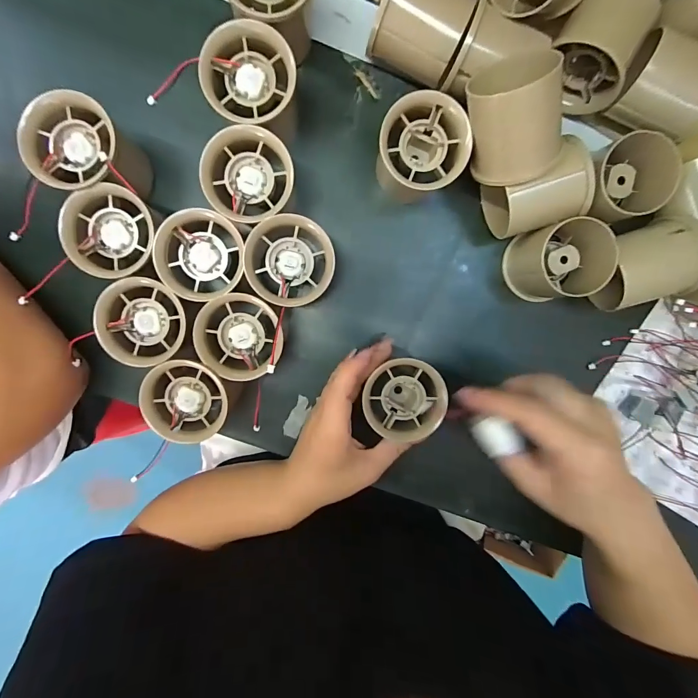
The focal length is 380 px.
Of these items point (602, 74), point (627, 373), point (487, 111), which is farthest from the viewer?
point (627, 373)

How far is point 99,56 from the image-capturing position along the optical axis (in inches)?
20.31

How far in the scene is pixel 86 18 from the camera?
1.597 ft

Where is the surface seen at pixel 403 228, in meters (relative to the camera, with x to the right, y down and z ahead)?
(0.043, -0.096, 0.303)

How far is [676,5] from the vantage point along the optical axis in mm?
236

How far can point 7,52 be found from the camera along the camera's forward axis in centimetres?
45.2

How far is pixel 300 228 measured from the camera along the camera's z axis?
0.782 feet

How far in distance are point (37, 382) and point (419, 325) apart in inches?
10.62

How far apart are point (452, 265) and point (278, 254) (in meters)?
0.139

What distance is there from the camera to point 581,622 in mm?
272

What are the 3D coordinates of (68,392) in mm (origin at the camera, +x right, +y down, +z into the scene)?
(-192, 30, 259)

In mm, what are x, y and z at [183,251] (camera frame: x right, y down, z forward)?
(-105, -62, 241)

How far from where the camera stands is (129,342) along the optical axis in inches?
9.70

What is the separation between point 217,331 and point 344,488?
138 millimetres

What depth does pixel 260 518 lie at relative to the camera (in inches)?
10.62

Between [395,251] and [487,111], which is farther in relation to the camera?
[395,251]

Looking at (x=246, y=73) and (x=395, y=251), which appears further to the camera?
(x=395, y=251)

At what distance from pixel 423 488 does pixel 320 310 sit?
6.68 inches

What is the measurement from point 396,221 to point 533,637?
336mm

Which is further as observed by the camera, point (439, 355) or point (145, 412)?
point (439, 355)

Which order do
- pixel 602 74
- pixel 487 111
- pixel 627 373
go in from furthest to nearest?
pixel 627 373, pixel 602 74, pixel 487 111

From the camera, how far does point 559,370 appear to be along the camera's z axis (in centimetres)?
30.0

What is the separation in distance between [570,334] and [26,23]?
0.694 meters
